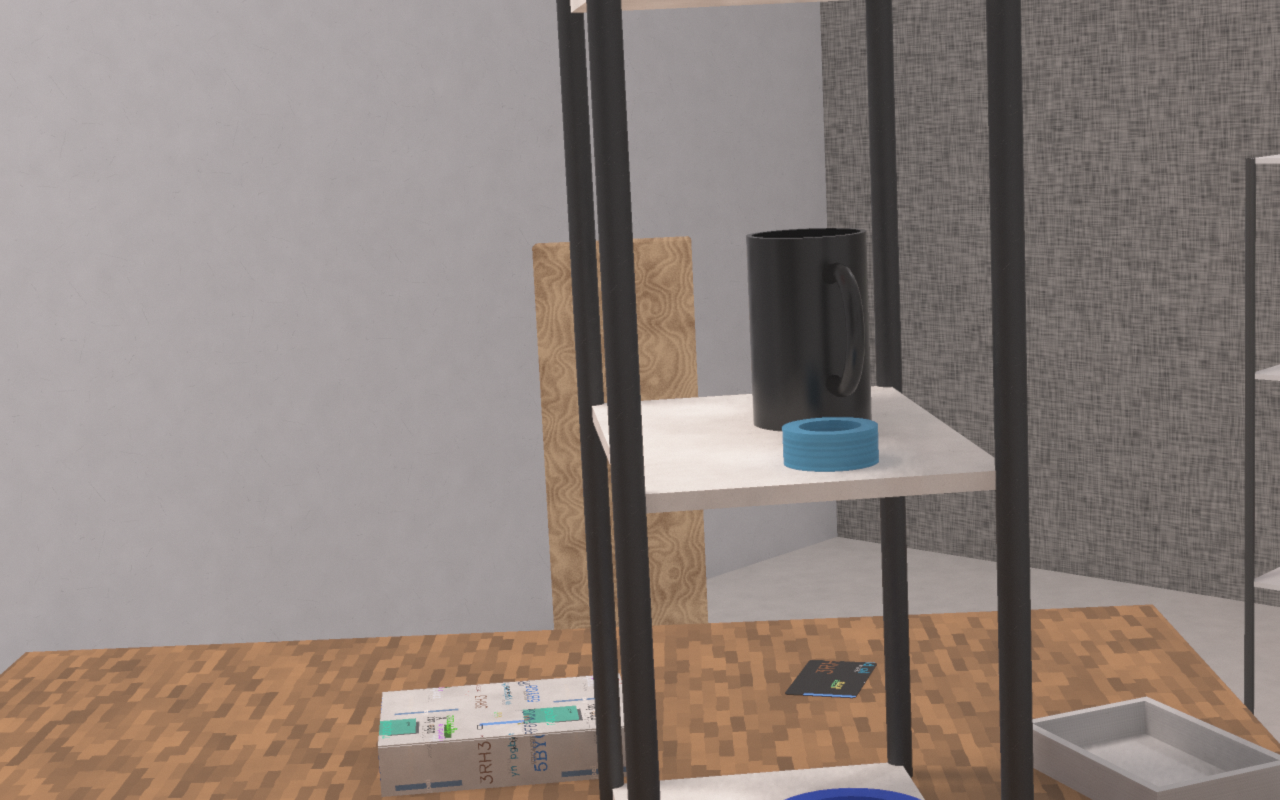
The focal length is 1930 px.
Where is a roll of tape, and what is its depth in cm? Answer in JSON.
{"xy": [830, 444], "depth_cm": 96.2}
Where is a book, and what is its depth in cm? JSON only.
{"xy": [489, 736], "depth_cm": 127.3}
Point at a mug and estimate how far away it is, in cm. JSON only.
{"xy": [808, 325], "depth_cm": 106.4}
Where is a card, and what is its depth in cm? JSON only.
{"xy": [831, 679], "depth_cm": 146.7}
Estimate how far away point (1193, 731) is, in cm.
126.0
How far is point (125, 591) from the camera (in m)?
3.926
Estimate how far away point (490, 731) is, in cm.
128.3
